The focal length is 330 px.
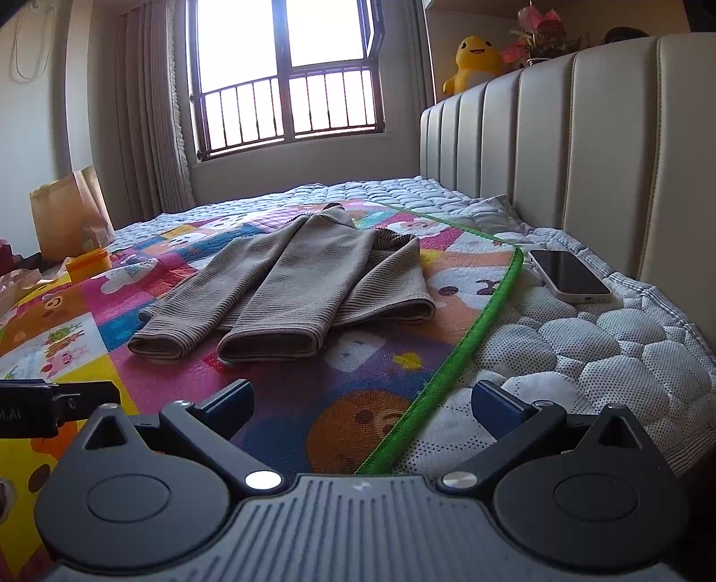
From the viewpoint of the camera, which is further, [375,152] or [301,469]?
[375,152]

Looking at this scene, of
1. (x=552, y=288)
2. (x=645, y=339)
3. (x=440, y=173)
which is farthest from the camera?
(x=440, y=173)

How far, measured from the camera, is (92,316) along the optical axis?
1.240ft

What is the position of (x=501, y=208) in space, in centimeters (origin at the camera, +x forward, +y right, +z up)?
(58.9, 27.2, 18.3)

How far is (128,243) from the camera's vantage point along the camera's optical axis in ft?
3.109

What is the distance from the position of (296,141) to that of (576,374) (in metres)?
2.315

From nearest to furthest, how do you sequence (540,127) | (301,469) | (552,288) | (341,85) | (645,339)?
(301,469) → (645,339) → (552,288) → (540,127) → (341,85)

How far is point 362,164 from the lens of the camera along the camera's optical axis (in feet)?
7.154

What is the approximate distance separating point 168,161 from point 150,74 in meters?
0.739

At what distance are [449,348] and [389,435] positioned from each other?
0.301ft

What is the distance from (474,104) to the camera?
738mm

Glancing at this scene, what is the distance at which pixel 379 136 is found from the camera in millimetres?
2098

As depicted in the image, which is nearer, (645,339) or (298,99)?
(645,339)

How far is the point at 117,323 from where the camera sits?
13.75 inches

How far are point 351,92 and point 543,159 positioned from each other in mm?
2028

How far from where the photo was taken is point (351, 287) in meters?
0.325

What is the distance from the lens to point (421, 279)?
32.8 centimetres

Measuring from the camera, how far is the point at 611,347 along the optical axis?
8.76 inches

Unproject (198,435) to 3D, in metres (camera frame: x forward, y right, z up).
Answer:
(0.068, -0.039, -0.031)

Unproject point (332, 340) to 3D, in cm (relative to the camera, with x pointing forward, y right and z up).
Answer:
(26.7, -2.3, -3.0)

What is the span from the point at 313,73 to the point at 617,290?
239.7 cm

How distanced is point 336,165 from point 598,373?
7.352 ft

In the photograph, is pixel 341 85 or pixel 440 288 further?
pixel 341 85
